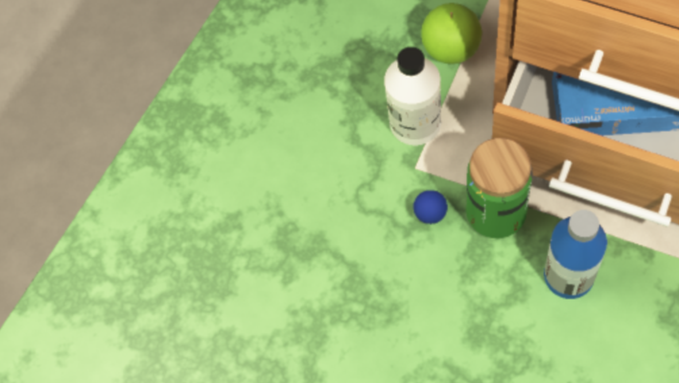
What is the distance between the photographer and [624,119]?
1.164 meters

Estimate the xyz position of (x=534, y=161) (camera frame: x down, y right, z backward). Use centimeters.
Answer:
(-3.4, 22.2, -115.6)

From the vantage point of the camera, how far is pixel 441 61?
125.7cm

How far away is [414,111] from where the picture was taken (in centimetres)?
116.4

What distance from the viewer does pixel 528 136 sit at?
1110 mm

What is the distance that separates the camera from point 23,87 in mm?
2077

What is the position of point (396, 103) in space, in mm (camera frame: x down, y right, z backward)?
(-99, 65, -1159)

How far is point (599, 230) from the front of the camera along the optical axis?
104.1 centimetres

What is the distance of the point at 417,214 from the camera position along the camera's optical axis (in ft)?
3.852

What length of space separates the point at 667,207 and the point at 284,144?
460 millimetres

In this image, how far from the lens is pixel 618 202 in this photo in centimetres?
109.2

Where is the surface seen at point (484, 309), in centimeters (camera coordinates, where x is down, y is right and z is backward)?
(13.2, 16.3, -114.5)

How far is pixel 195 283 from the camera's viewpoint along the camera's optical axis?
3.921ft
